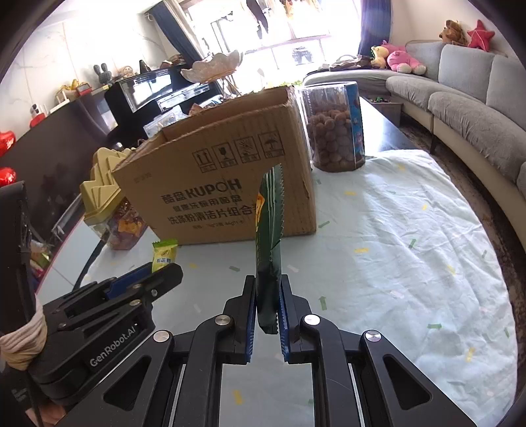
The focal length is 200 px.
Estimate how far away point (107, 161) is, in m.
0.298
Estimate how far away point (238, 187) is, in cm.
19.3
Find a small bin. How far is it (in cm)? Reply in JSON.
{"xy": [331, 107], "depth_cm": 24.5}
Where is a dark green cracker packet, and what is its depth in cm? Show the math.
Position in the image: (269, 206)
Edge pixels: (256, 249), (279, 249)
Size in pixels = 279 - 256 = 23 px
Physical size ≈ 1.1 cm
Depth = focal length × physical size / size in pixels = 200 × 1.1 / 23 = 9.6 cm
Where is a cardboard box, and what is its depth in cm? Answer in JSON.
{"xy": [192, 181], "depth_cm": 19.4}
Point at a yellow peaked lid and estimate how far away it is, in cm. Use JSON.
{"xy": [101, 193], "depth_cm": 27.7}
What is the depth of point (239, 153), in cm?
16.6
